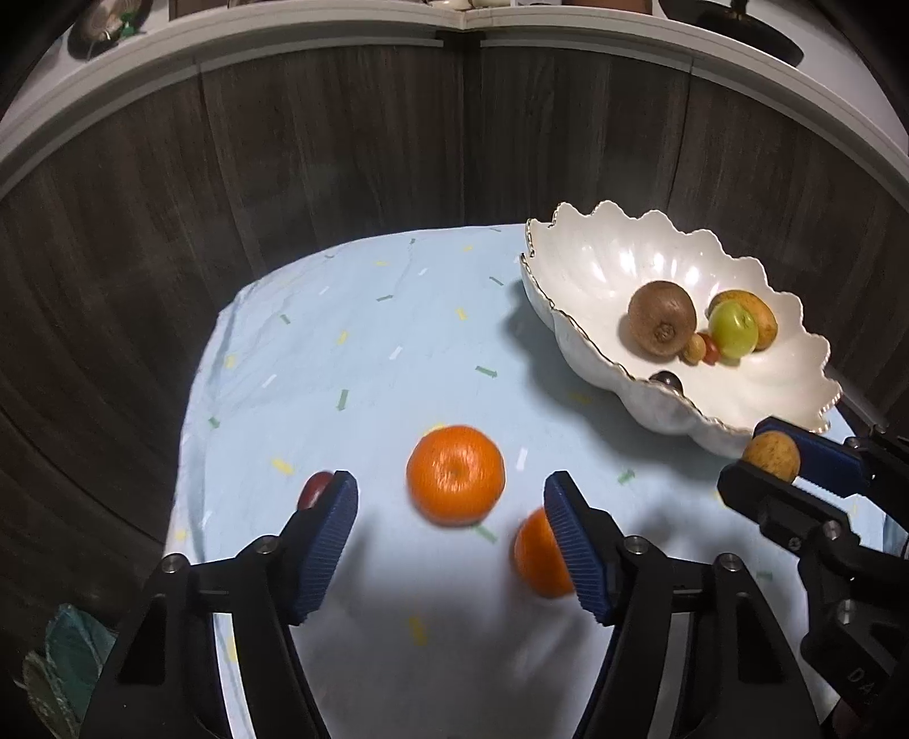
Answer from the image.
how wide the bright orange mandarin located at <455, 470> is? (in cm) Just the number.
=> 4.6
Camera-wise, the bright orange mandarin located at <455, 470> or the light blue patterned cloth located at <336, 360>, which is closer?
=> bright orange mandarin
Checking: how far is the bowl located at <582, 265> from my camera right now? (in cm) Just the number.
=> 29.3
